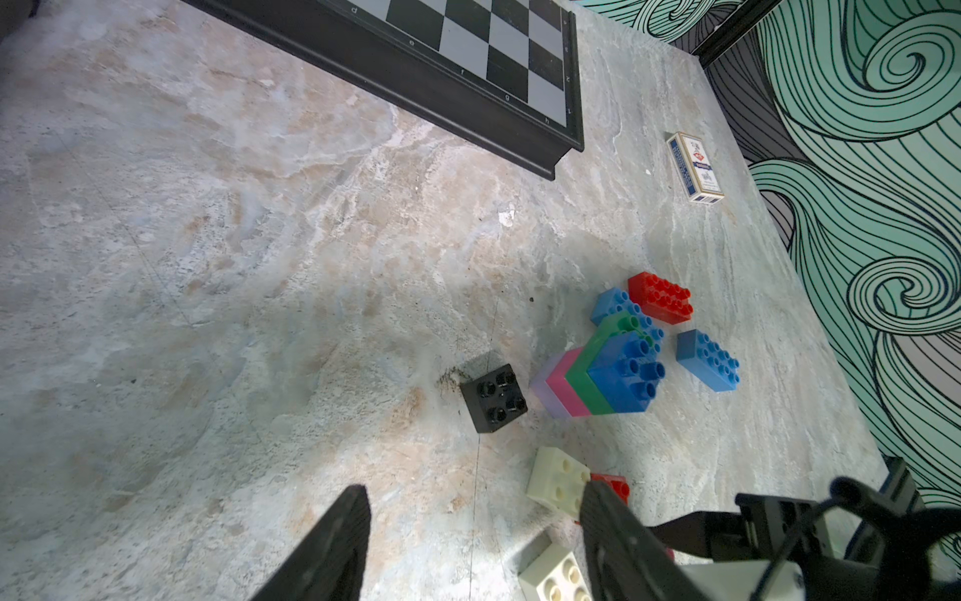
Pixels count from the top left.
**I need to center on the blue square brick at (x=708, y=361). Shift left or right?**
right

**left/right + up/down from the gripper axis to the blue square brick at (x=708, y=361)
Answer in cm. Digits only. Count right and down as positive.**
22.9, 10.5

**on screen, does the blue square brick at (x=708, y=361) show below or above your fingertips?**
above

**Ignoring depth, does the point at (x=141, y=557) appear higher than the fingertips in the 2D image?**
no

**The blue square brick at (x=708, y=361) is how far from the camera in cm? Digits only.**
32.8

